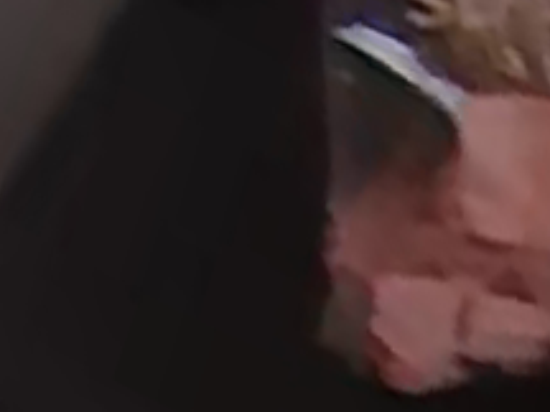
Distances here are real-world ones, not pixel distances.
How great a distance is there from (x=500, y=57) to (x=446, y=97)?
0.099ft

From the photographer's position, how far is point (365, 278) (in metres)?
0.81

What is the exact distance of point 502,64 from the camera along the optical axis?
0.76m

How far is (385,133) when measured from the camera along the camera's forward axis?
775 mm

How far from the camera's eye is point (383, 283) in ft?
2.63

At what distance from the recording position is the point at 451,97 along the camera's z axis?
75.4 cm

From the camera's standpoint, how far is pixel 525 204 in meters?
0.78

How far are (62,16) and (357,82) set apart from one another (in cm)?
41.3

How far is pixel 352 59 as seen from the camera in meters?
0.74

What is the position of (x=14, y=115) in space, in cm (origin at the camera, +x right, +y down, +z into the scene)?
(-17.5, -6.1, 115.9)

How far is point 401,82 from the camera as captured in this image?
0.75 metres

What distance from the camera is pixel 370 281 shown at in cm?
81.1

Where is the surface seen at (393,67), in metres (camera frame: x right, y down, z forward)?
(0.052, -0.061, 0.746)

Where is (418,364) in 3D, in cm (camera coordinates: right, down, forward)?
(6.7, 7.3, 79.0)
